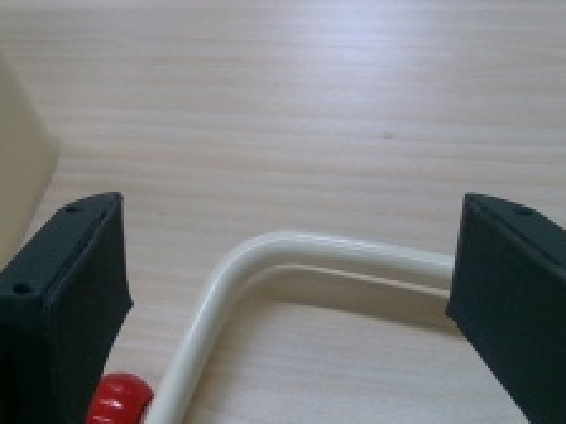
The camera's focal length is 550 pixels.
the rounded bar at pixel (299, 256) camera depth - 0.186 meters
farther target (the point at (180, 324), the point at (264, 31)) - the point at (264, 31)
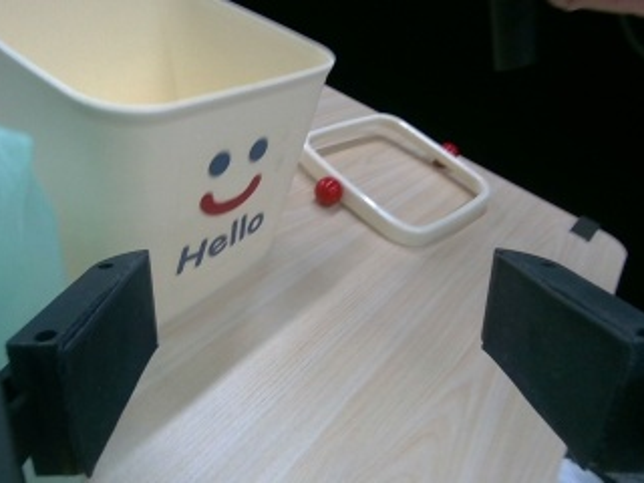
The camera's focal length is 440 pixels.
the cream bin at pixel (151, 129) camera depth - 0.160 meters
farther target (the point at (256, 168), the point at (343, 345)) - the point at (343, 345)
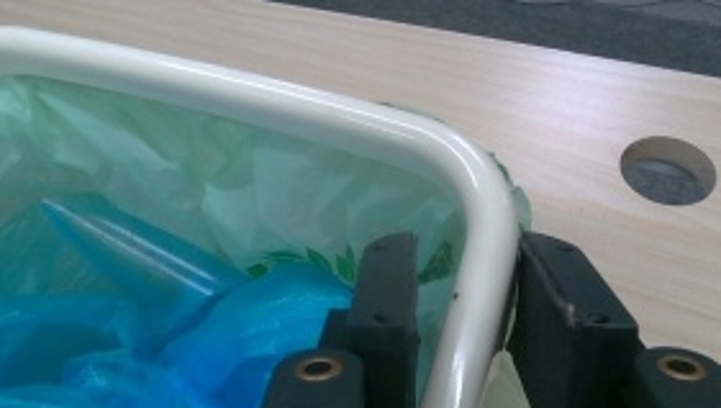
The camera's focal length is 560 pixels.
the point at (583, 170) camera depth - 0.294 meters
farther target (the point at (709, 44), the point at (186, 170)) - the point at (709, 44)
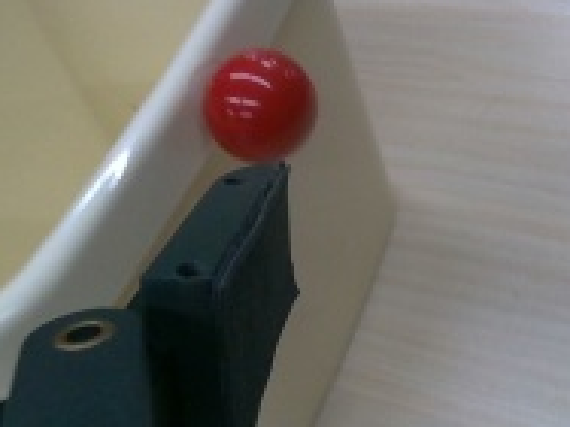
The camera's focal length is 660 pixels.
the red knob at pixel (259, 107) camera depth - 0.143 meters
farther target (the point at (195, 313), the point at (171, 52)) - the point at (171, 52)
